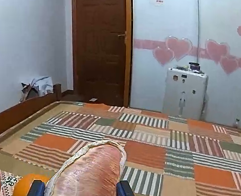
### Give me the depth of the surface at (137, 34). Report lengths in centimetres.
200.8

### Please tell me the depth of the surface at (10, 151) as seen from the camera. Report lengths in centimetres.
69.2

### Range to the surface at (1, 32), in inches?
57.9

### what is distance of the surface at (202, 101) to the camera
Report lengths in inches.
63.0

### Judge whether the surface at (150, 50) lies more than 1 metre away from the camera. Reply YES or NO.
YES

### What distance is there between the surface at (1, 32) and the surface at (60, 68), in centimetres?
122.9

